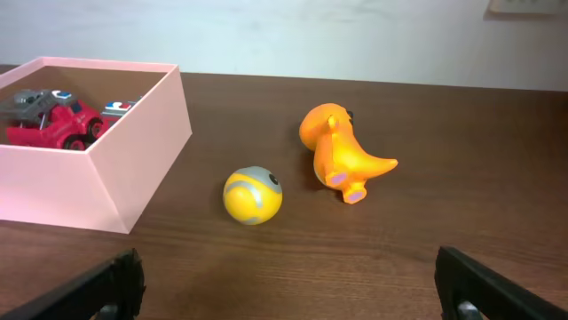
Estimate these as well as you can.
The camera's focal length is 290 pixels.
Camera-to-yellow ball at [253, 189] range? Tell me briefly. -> The yellow ball at [253, 189] sits about 26.2 centimeters away.
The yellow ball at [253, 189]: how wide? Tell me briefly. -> Around 5.4 centimeters across.
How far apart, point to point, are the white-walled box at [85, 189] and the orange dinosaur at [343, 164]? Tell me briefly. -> My estimate is 23.7 centimeters.
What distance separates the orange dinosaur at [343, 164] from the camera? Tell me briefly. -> About 29.1 centimeters from the camera.
